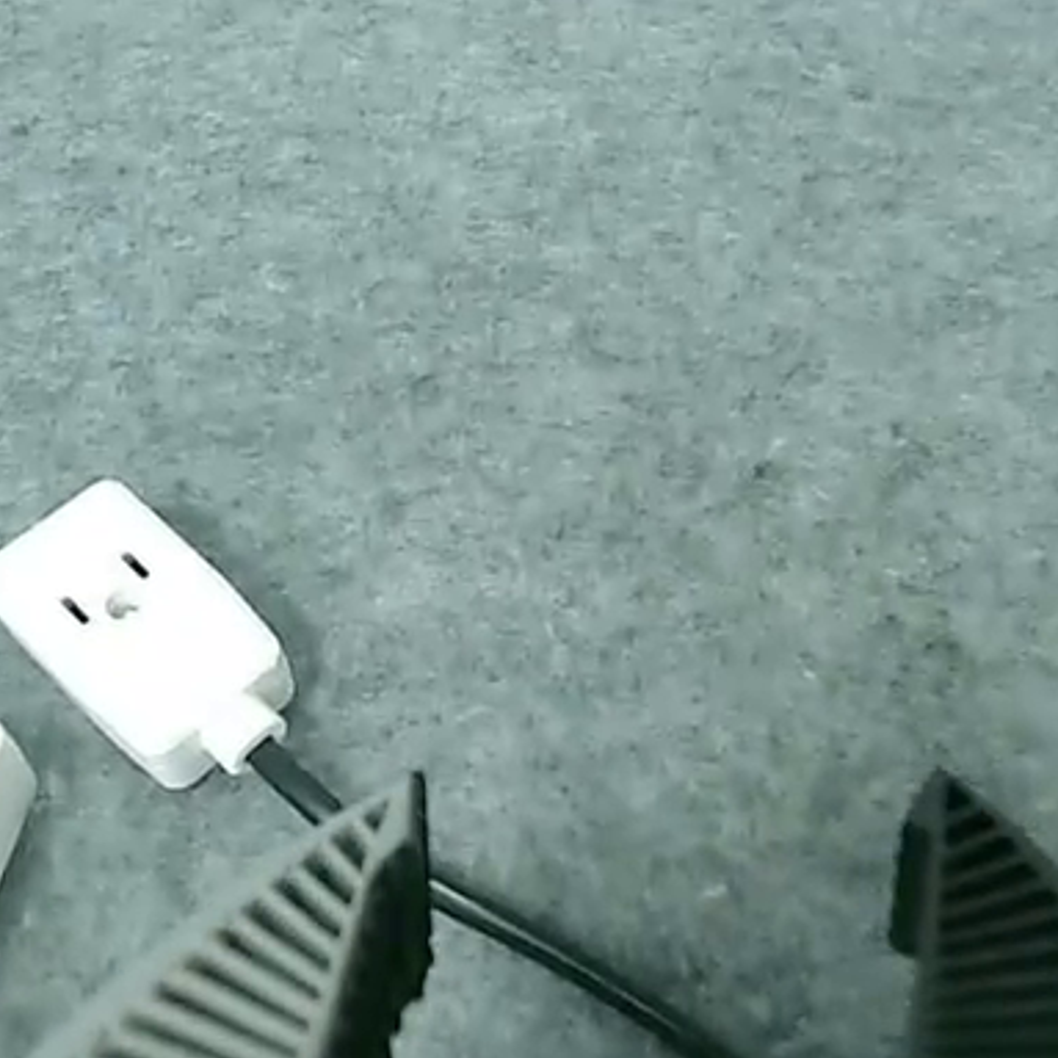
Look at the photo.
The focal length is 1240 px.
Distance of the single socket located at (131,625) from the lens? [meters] Close to 0.200 meters.
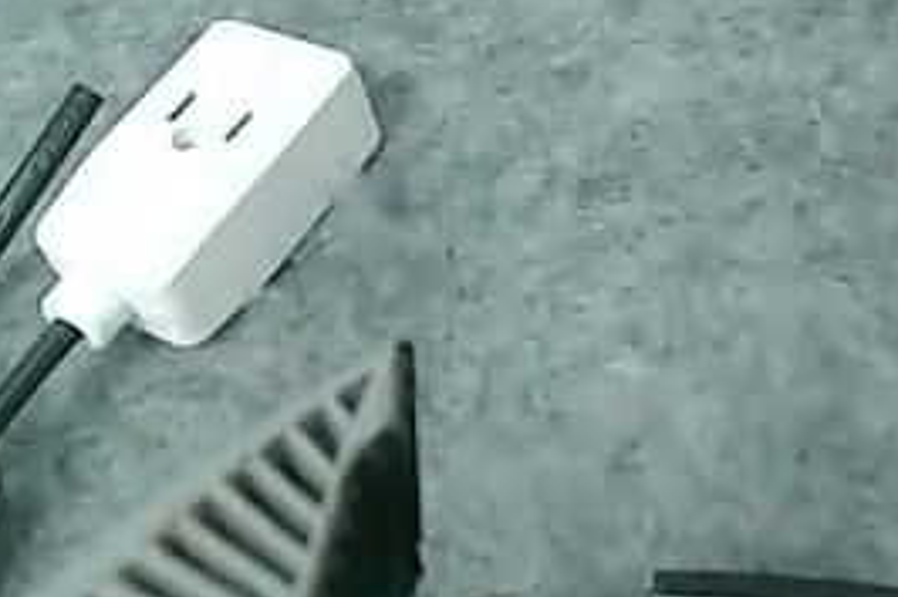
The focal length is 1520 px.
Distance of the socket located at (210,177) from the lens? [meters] Close to 0.220 meters.
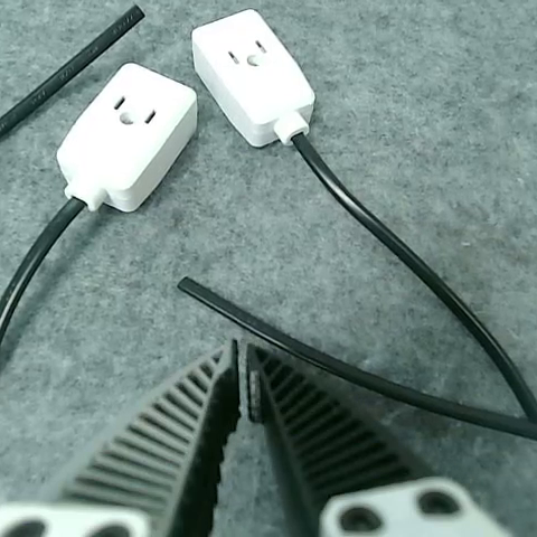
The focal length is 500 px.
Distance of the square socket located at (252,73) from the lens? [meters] Close to 0.183 meters.
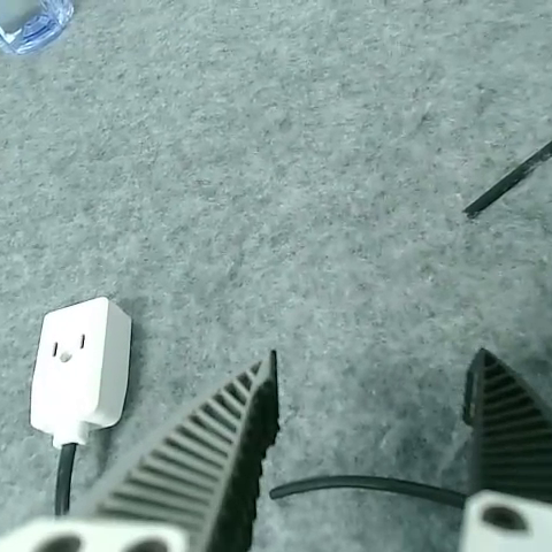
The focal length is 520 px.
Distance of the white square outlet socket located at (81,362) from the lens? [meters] Close to 0.175 meters.
